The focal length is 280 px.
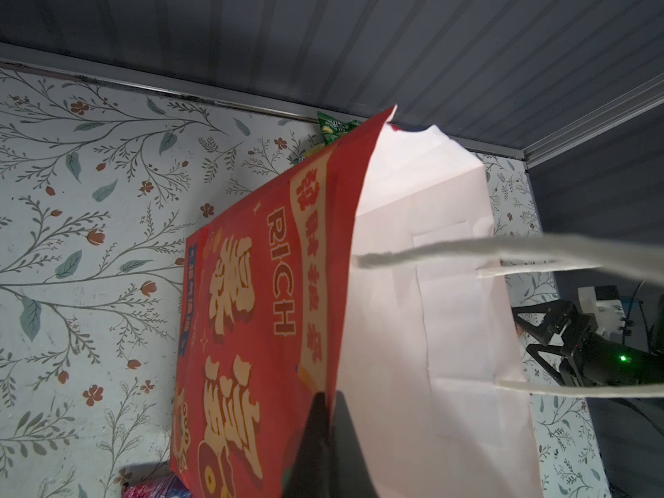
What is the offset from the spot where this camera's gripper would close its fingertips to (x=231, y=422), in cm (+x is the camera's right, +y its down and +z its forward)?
(-4.5, 2.6, 3.5)

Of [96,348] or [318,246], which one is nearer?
[318,246]

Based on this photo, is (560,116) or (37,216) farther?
(560,116)

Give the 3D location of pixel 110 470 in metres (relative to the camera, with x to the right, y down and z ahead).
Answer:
(-0.213, 0.200, 0.264)

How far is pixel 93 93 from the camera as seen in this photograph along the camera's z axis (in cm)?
32.4

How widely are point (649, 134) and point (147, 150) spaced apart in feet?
2.868

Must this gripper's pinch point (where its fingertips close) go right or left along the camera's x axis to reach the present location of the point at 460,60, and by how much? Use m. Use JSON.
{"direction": "right", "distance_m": 0.196}

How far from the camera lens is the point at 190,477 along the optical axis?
17.7 centimetres

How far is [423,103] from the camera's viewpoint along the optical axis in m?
0.506

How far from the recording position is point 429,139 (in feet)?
0.555

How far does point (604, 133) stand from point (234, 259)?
0.826 metres

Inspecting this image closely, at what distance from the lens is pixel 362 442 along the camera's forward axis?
0.200 metres

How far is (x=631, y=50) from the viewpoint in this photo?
0.451m

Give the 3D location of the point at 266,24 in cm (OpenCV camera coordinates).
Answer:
(-7.9, -25.3, 33.4)

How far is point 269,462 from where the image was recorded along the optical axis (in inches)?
3.97

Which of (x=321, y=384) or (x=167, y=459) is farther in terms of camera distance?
(x=167, y=459)

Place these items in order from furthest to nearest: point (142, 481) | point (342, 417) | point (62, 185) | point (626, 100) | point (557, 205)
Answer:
point (557, 205)
point (626, 100)
point (62, 185)
point (142, 481)
point (342, 417)

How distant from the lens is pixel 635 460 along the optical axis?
22.73 inches

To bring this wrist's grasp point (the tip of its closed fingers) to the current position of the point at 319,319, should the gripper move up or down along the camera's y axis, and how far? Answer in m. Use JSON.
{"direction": "up", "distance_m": 0.030}

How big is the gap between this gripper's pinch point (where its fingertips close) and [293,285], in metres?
0.040

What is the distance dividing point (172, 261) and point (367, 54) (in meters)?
0.365

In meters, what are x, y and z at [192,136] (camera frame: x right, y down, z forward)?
(-0.183, -0.138, 0.363)

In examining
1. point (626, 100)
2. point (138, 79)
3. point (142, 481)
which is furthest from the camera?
point (626, 100)

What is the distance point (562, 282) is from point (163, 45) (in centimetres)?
89.1

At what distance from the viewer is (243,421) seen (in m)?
0.121

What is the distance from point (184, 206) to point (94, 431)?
0.233 m

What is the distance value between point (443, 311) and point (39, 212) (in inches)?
16.03
